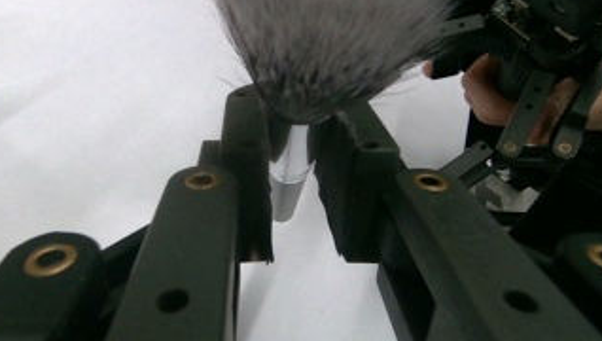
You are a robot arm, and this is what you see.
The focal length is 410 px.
between the fluffy brush located at (326, 17) and point (324, 143) which is further from camera

Point (324, 143).

Work out how far point (182, 141) is from the camera's viewpoint. Round it. Spell it out.

Twenty-five centimetres.

Tell me if point (52, 141) is nearer to the camera than 37 centimetres.

Yep.

Could you estimate how far point (565, 97) is from the camera? Round it. Spell it out.

Twenty-two centimetres.

What's the camera depth reading for point (548, 0)? Round it. Spell it out.

Twenty centimetres.

Camera-to-point (40, 264) range? Round it. Spell it out.

Six centimetres.

the camera and point (415, 133) less than 70 centimetres apart?

Yep.

Taking depth into account, what's the distance between point (565, 97) and the fluffy brush located at (326, 17)? Round it. Spell it out.

Nineteen centimetres.

